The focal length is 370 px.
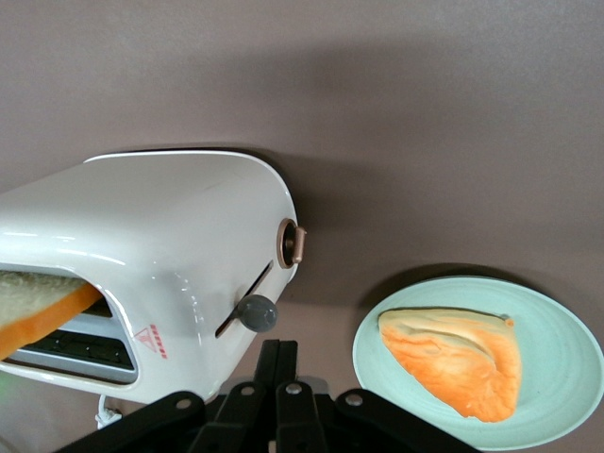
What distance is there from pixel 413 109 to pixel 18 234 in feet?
0.84

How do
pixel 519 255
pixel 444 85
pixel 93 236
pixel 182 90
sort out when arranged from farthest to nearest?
1. pixel 182 90
2. pixel 519 255
3. pixel 444 85
4. pixel 93 236

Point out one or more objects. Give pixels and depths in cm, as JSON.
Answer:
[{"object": "pale green plate", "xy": [577, 348], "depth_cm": 28.8}, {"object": "cream-white toaster", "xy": [160, 245], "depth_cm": 18.5}, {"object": "orange bread wedge", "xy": [457, 359], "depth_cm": 28.7}]

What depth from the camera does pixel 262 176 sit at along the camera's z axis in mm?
277

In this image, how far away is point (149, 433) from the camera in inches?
3.53

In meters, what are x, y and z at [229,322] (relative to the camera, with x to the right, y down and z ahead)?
(-0.044, 0.055, 0.208)

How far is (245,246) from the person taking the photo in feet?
0.75

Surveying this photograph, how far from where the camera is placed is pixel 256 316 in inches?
8.15

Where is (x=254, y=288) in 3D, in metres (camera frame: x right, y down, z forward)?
(-0.034, 0.040, 0.238)

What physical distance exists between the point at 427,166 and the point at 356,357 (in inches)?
7.47

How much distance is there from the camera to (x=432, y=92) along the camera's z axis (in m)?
0.25

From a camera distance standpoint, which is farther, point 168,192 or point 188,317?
point 168,192

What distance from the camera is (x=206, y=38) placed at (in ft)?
0.91

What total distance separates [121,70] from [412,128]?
0.25 m

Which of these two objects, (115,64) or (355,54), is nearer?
(355,54)

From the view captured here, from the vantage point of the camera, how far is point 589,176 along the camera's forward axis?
24.4 centimetres

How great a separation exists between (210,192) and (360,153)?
0.392 feet

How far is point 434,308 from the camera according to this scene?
0.32 m
